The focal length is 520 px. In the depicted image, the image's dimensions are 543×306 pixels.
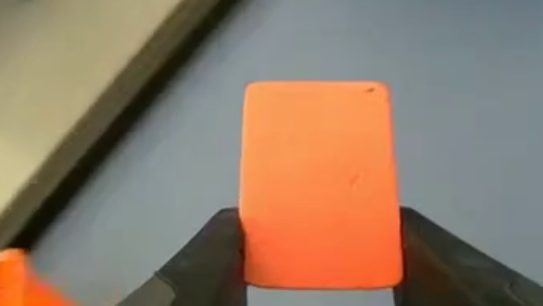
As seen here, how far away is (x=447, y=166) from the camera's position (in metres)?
0.21

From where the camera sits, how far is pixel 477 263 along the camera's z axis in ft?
0.25

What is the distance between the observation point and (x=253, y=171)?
10.3 centimetres

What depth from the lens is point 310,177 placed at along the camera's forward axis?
0.334 ft

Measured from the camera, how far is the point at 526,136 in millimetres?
201

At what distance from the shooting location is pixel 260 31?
0.29 metres

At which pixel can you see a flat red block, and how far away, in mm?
(316, 184), 101 mm

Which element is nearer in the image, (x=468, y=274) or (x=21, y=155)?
(x=468, y=274)

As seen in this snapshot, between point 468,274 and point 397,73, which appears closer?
point 468,274

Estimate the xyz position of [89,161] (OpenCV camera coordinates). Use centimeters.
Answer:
(-10.1, 0.5, 29.0)

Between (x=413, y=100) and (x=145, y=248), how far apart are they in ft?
0.48

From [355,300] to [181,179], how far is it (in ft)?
0.36

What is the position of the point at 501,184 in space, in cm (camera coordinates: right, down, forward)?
(8.8, 1.2, 19.8)

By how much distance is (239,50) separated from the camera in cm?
28.8

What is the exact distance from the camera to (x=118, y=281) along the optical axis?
26.0 cm

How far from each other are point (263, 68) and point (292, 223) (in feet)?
0.61

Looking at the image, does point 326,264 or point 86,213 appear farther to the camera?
point 86,213

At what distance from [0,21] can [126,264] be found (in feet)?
7.39
